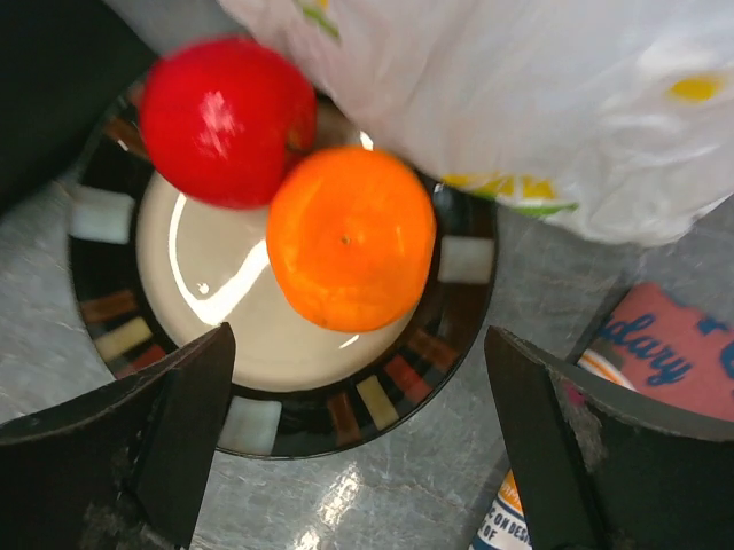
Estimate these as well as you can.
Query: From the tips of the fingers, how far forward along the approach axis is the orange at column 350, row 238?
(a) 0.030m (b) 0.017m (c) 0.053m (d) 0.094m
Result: (c) 0.053m
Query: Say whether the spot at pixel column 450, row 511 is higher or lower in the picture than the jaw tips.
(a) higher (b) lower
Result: (b) lower
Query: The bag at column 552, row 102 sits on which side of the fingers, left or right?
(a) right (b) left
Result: (a) right
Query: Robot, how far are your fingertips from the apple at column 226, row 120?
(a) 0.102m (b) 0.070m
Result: (a) 0.102m
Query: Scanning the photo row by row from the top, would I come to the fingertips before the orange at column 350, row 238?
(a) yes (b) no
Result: (b) no
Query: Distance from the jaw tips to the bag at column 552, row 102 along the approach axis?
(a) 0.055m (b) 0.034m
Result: (a) 0.055m
